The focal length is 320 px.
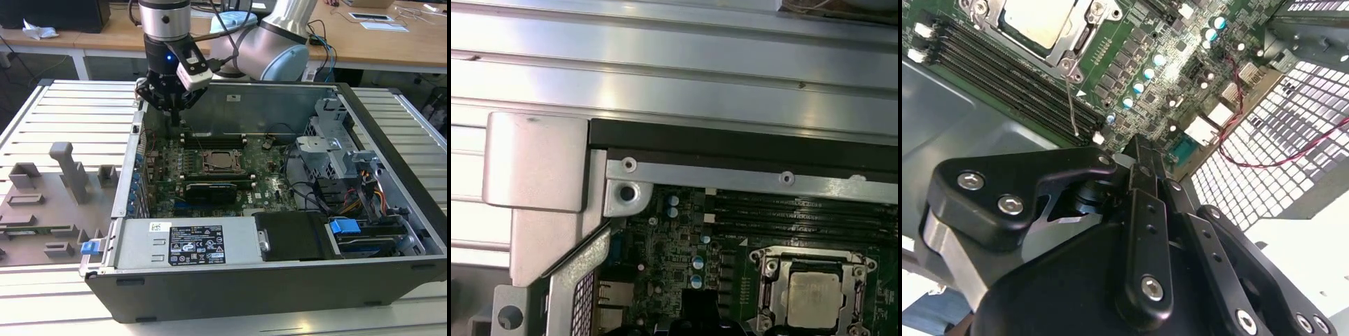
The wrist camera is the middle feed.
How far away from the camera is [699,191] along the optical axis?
0.819 ft

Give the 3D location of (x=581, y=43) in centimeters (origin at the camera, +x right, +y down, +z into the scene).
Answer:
(-7.8, -10.6, 27.3)

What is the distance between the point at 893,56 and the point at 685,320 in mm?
291

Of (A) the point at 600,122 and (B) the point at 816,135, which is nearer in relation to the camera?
(A) the point at 600,122

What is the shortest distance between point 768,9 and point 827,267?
0.719ft

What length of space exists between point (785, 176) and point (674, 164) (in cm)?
3.5

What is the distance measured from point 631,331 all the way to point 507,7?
28.2 cm

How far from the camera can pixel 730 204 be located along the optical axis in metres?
0.246

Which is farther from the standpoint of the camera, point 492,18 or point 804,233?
point 492,18

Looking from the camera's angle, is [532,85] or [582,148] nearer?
[582,148]

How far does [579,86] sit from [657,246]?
0.487 ft

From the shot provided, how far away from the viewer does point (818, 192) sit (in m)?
0.101

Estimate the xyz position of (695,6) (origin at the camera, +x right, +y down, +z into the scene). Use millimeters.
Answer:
(19, -137, 275)

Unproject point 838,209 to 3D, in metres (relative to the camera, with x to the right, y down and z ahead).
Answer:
(0.128, 0.032, 0.248)

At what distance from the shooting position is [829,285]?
0.240 m

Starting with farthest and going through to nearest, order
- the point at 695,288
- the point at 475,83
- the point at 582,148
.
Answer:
the point at 475,83
the point at 695,288
the point at 582,148

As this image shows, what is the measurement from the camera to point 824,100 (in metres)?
0.279

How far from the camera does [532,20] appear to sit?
273 millimetres

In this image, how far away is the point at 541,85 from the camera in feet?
0.896

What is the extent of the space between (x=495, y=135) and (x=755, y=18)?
0.811 feet

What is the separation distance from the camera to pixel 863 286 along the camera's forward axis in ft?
0.796

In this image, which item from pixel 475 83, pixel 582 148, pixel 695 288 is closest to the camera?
pixel 582 148

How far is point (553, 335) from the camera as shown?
0.372 ft
